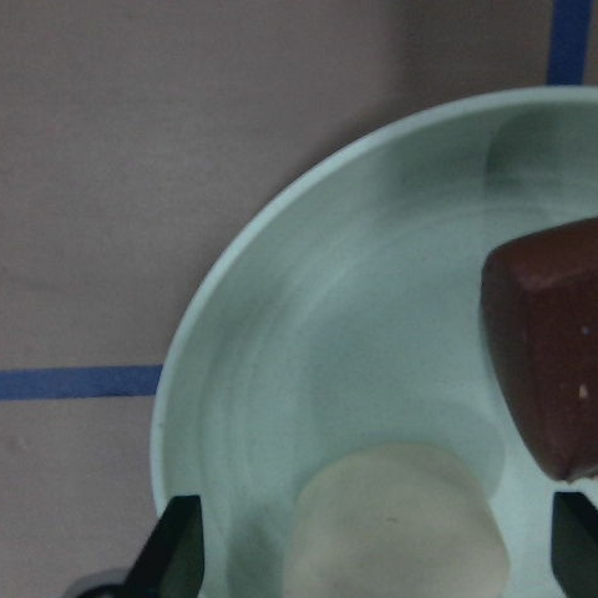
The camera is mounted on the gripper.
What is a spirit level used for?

A spirit level is used to check whether a surface is perfectly horizontal or vertical.

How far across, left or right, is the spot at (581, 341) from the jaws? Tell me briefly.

4.2 cm right or so.

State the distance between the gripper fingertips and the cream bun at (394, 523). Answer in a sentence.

The fingertips are 1.6 cm from the cream bun at (394, 523).

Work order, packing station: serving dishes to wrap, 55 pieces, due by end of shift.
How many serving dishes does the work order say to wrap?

The work order says to wrap 55 pieces.

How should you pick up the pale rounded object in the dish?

Close the fingers gently around its sides and lift it straight up so the dish isn't knocked.

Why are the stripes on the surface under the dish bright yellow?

The stripes on that surface are blue, not yellow.

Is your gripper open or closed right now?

It's open.

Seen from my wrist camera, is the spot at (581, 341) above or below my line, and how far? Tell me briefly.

Roughly 5.2 cm up.

